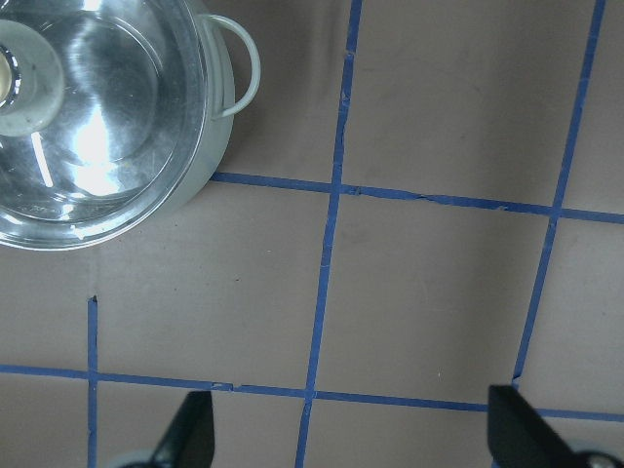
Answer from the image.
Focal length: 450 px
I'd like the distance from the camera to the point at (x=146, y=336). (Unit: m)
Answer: 0.499 m.
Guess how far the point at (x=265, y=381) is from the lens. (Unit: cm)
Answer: 51.4 cm.
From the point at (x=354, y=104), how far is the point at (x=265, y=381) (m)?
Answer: 0.317 m.
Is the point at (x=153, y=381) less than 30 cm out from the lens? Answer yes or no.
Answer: No.
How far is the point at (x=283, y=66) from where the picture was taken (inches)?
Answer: 17.4 in.
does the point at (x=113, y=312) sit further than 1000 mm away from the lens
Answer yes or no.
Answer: No.
